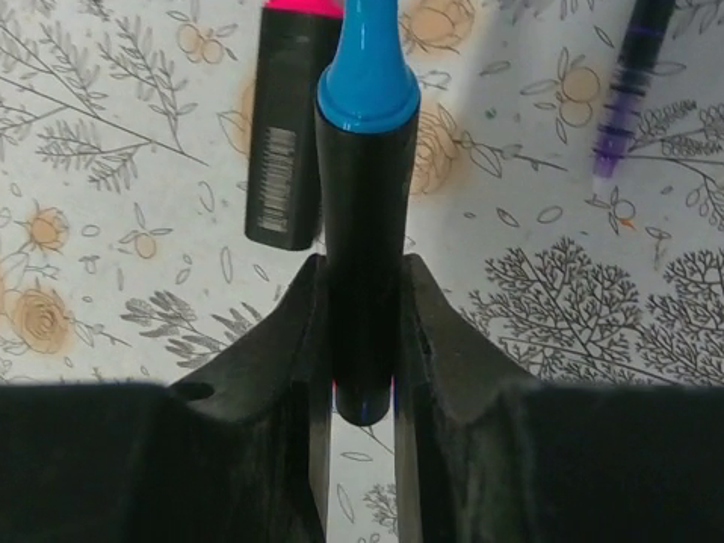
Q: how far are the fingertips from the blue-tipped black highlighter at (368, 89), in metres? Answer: 0.061
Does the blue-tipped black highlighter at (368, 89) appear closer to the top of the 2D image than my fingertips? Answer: yes
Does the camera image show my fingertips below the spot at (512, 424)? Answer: no
